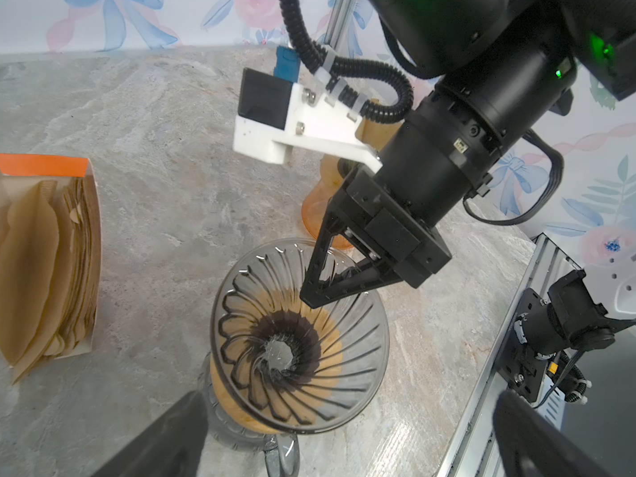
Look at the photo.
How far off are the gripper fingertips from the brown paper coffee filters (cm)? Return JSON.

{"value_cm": 28.1}

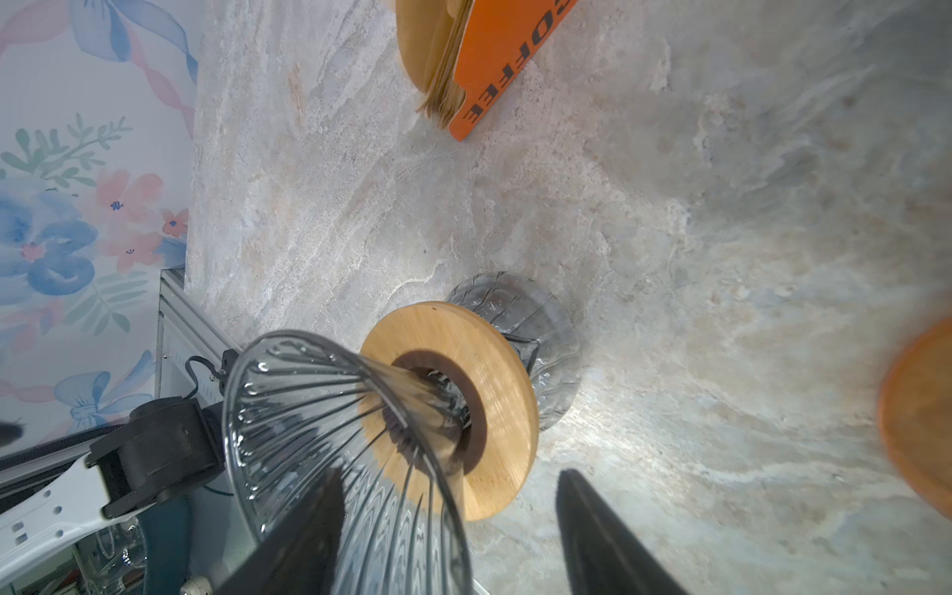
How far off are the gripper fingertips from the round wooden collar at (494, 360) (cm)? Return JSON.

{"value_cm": 5.5}

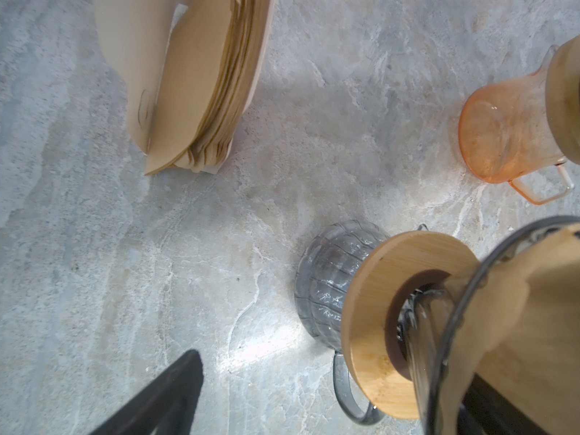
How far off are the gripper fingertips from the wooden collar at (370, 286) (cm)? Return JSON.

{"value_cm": 4.6}

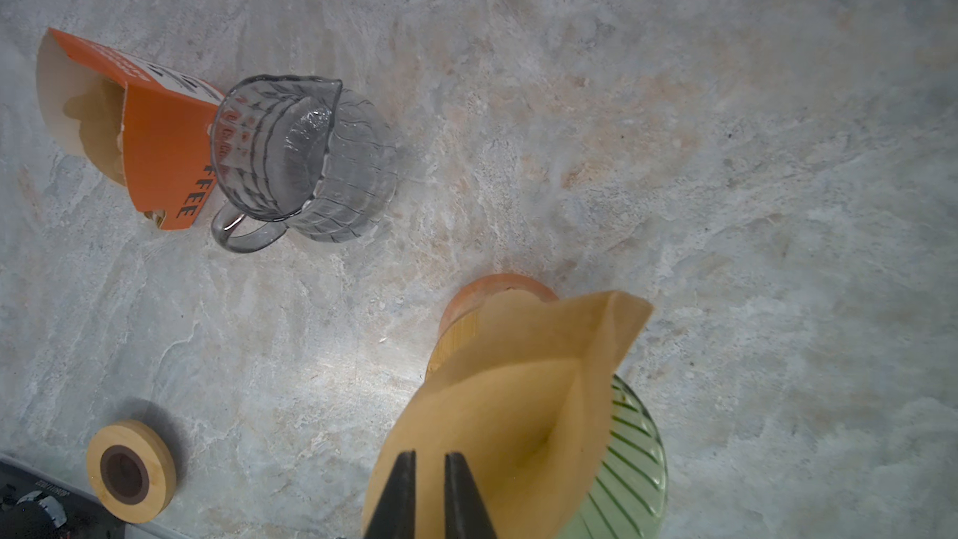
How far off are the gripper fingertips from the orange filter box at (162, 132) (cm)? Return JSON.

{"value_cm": 26.1}

